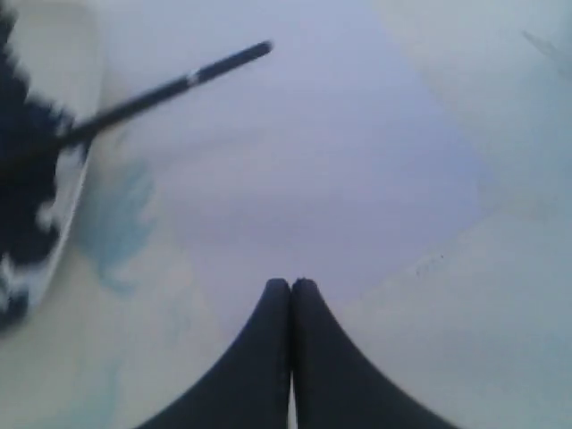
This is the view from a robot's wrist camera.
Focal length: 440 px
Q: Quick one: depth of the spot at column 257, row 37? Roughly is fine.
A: 0.35m
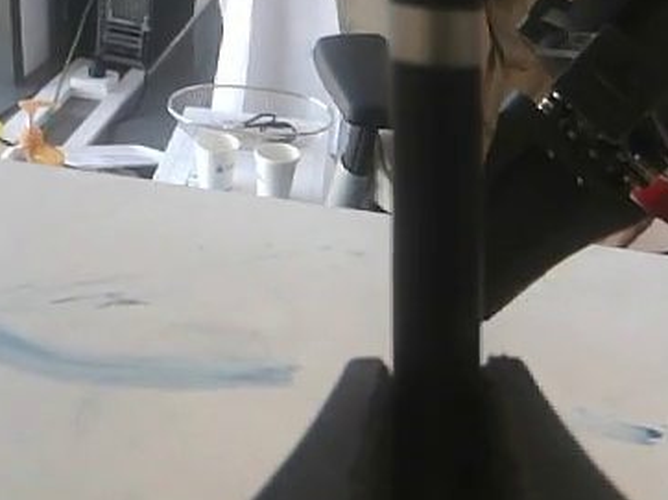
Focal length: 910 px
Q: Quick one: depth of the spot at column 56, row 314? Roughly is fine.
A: 0.44m
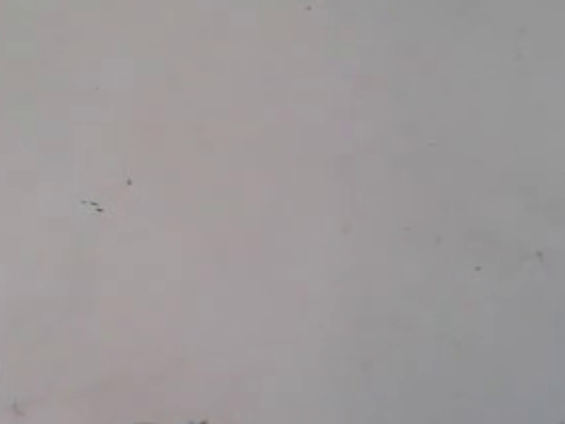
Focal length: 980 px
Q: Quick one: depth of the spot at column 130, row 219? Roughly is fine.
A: 0.31m
